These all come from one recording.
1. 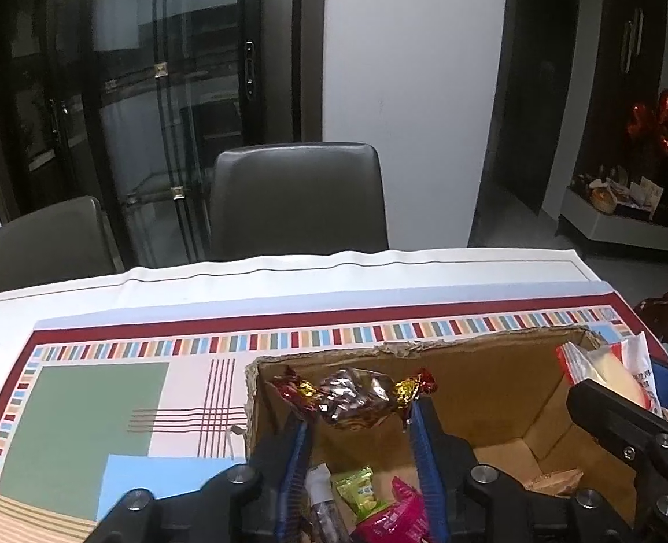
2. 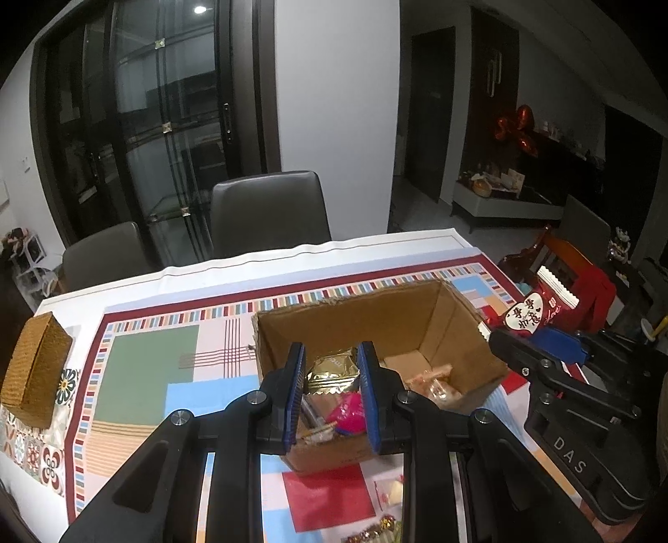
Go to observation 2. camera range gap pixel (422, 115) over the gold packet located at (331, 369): 93.7 inches
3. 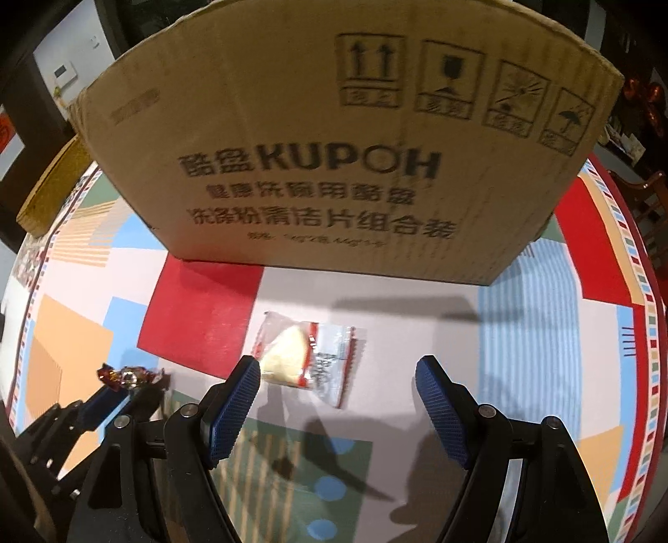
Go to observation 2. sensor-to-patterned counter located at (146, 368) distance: 13.7 inches
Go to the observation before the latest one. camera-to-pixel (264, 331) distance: 10.5 inches
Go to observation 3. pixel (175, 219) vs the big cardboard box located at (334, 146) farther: Pixel (175, 219)
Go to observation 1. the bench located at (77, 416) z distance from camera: 11.9 inches
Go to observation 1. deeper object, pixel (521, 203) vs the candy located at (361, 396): Pixel (521, 203)
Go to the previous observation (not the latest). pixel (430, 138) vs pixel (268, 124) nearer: Pixel (268, 124)
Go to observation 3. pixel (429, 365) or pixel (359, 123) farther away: Pixel (429, 365)
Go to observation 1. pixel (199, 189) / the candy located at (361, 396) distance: 54.8 inches
